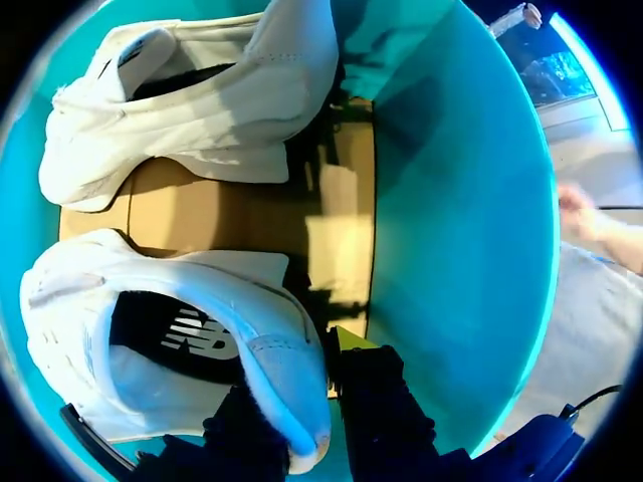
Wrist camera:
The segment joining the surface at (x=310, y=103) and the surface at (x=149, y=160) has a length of 0.149 m.
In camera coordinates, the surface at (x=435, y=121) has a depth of 0.088 m.
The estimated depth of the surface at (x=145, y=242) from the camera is 0.130 m.
